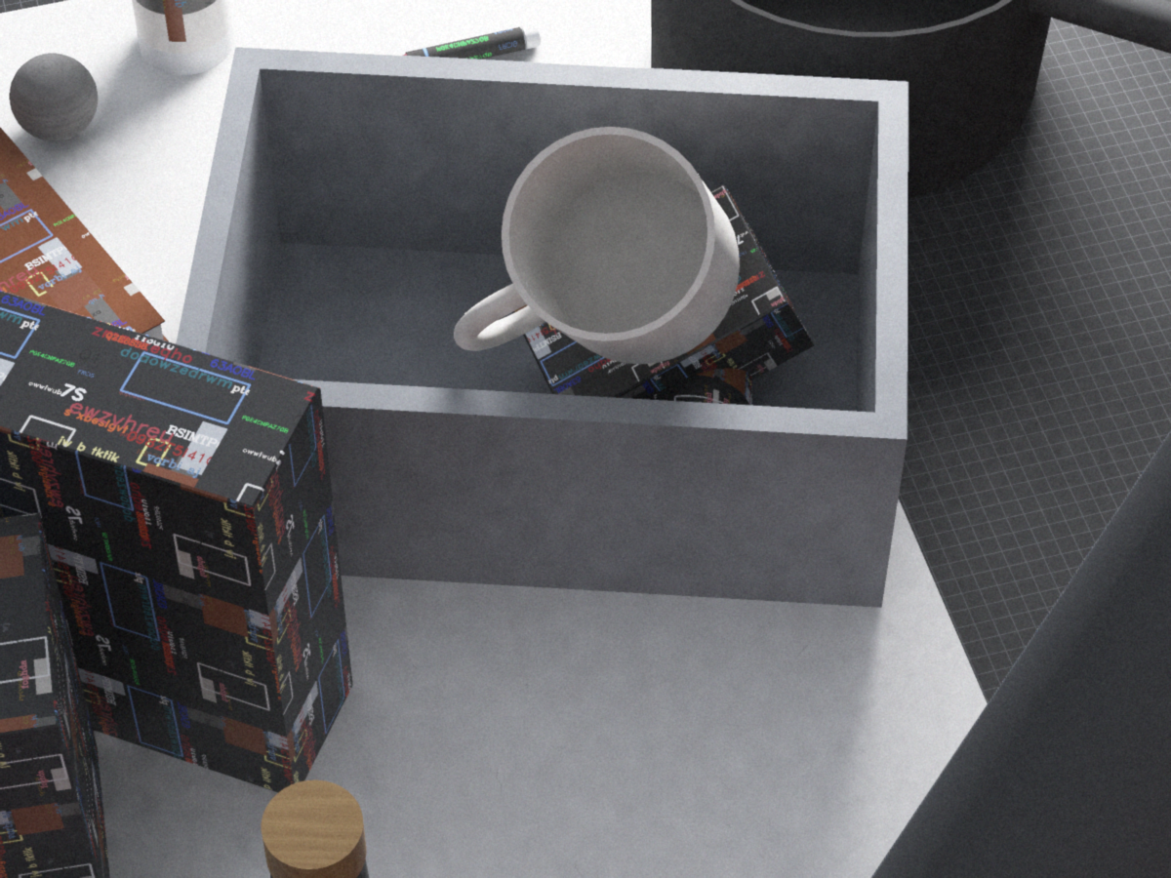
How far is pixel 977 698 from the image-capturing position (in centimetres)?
123.9

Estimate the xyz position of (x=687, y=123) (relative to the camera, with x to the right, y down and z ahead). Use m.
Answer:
(0.046, -0.141, 1.305)

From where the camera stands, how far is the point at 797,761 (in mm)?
1219

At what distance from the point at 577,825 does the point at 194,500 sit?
0.794 feet

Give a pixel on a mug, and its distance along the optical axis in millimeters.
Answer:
(611, 251), 1259 millimeters

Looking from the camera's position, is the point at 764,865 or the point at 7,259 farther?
the point at 7,259

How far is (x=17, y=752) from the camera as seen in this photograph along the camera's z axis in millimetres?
1039

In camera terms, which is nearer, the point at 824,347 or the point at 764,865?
the point at 764,865

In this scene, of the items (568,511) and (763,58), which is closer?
(568,511)

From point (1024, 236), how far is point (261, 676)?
467 millimetres

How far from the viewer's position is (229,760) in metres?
1.202

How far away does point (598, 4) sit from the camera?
4.897 feet

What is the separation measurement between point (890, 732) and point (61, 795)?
358 millimetres

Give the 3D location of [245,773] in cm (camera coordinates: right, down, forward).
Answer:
(-14.0, 13.8, 120.5)

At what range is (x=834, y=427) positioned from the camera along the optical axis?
1.175 meters

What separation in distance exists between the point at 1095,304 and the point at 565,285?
27.3 centimetres

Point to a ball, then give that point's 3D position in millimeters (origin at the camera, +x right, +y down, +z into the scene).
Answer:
(53, 97), at (-255, -164, 1400)

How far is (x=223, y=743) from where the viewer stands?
1192mm

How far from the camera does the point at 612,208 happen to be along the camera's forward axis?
4.135 feet
